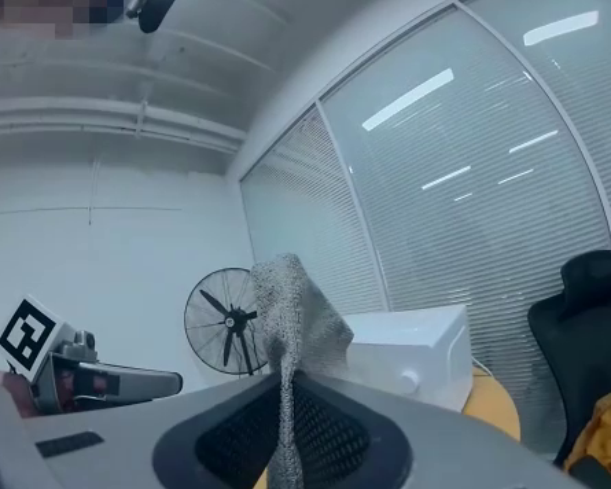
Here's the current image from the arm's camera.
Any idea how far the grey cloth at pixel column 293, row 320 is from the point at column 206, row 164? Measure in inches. about 91.6 inches
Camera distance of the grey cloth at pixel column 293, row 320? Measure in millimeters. about 105 millimeters
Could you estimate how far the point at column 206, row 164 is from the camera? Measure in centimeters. about 199.8 centimeters
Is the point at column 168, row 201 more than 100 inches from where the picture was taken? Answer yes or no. no
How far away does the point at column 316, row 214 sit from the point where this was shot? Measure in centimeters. about 135.6 centimeters
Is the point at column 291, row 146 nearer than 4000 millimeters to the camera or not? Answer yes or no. yes
